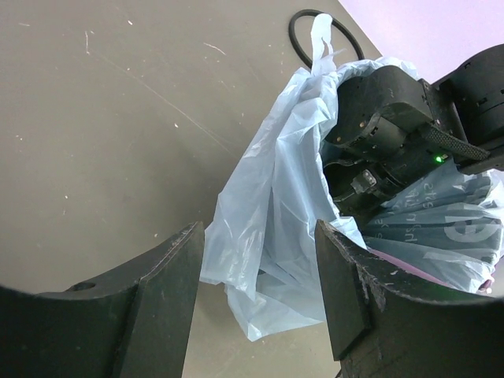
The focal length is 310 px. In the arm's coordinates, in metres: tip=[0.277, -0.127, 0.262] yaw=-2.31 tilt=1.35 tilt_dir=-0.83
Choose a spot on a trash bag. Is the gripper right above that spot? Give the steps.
Trash bag: pixel (280, 209)
Spot straight below the gripper: (212, 264)
Error right in the picture ≈ 0.038 m
Error up in the picture ≈ 0.036 m
Picture right, in the arm's axes = (cos(yaw), sin(yaw)) = (cos(-2.31), sin(-2.31)) = (-0.674, -0.739)
Picture up, in the arm's axes = (-sin(yaw), cos(yaw)) = (0.739, -0.674)
Move = error right · picture right + error up · picture up = 0.038 · (-0.674, -0.739) + 0.036 · (0.739, -0.674) = (0.001, -0.052) m
Target = tip + move = (0.277, -0.127) + (0.001, -0.052) = (0.278, -0.179) m
Length of the move = √(0.001² + (-0.052)²) = 0.052 m
Lined up (within 0.02 m)? 0.052 ≥ 0.02, so no
